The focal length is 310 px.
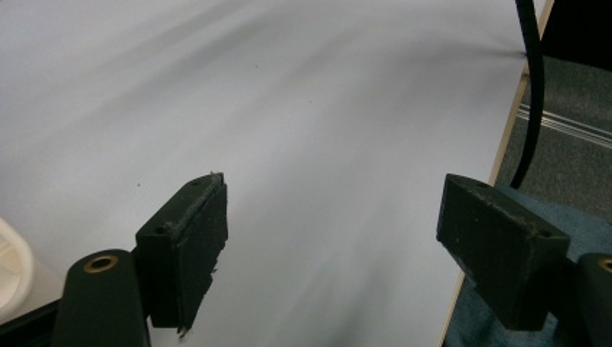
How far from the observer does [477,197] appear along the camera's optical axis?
0.272 feet

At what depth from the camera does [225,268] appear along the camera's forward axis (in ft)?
0.513

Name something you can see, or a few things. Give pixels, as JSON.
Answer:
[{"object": "cable", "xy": [536, 87]}]

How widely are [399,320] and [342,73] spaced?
18.9 centimetres

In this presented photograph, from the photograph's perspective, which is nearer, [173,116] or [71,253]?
[71,253]

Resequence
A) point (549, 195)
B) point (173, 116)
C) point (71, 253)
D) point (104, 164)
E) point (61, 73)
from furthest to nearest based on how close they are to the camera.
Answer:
point (549, 195) > point (61, 73) > point (173, 116) > point (104, 164) > point (71, 253)

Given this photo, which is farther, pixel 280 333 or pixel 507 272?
pixel 280 333

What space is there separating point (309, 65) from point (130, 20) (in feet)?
0.647

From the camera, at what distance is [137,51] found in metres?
0.279

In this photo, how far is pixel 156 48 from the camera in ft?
0.922

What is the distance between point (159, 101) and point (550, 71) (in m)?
1.605

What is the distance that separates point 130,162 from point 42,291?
0.082 meters

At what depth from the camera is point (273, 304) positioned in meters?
0.146

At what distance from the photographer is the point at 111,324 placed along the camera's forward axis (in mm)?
51

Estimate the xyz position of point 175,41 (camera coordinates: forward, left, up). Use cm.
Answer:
(28.9, 12.1, 12.3)

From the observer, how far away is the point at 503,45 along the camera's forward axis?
0.284 meters

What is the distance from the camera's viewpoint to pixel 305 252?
0.530 ft

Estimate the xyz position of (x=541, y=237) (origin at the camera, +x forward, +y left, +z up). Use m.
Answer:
(0.066, -0.050, -0.014)
